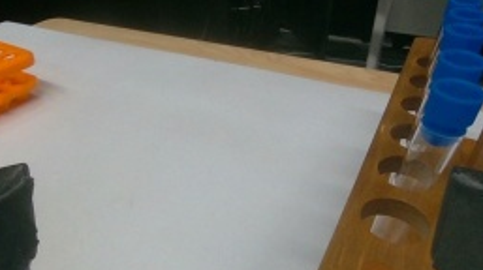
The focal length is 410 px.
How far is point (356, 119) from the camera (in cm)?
35.8
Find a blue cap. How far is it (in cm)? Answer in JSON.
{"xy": [455, 98], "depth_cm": 13.4}
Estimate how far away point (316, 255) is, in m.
0.238
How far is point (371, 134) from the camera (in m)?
0.337
